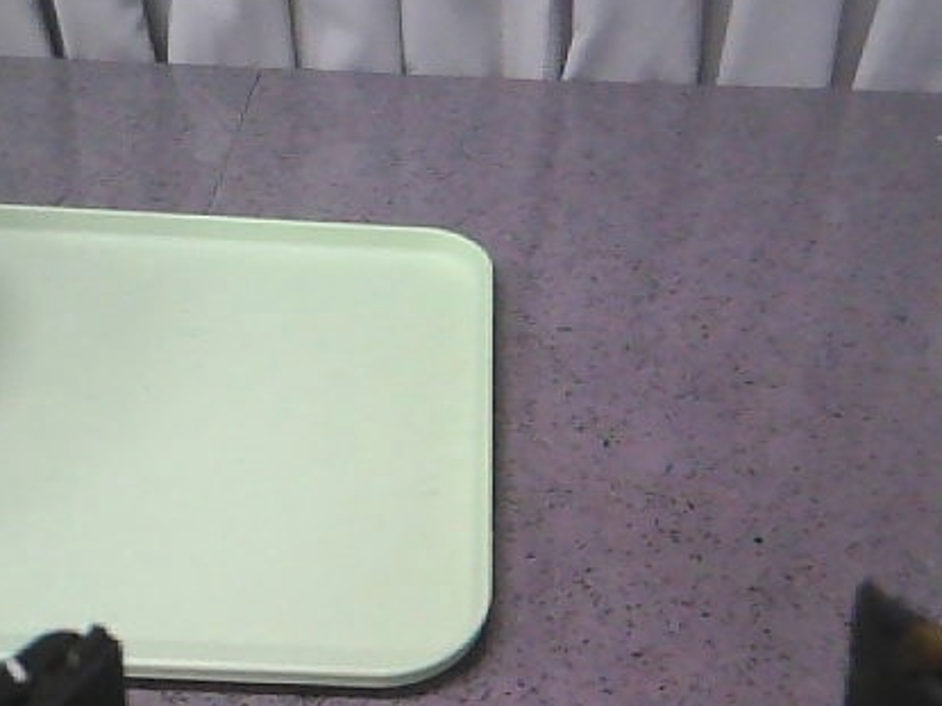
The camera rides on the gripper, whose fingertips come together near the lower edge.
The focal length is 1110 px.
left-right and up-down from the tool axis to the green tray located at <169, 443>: Left 112 millimeters, down 92 millimeters.
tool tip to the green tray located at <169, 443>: 320 millimeters.
